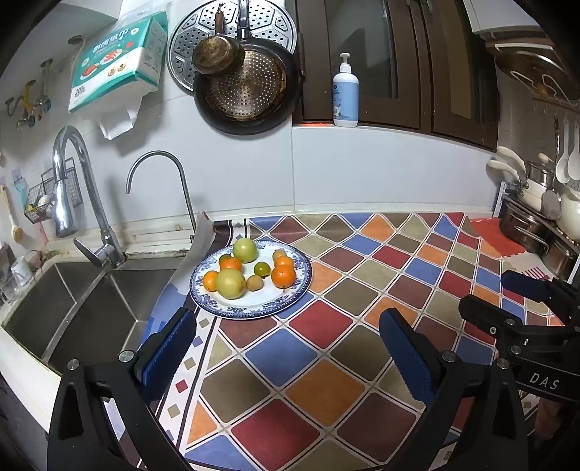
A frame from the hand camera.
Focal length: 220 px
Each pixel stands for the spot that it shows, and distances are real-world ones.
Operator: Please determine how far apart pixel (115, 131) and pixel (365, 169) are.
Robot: 609 mm.
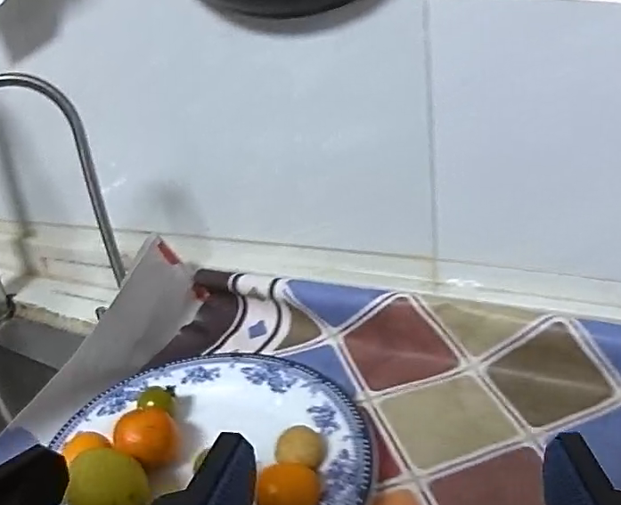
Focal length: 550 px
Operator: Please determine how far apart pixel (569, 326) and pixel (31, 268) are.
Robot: 600 mm.
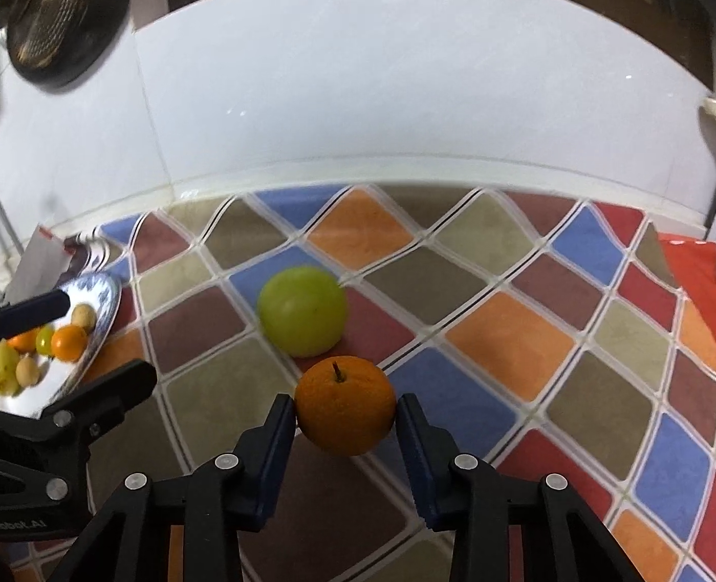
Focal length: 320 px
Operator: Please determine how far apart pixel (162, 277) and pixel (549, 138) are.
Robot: 390 mm.
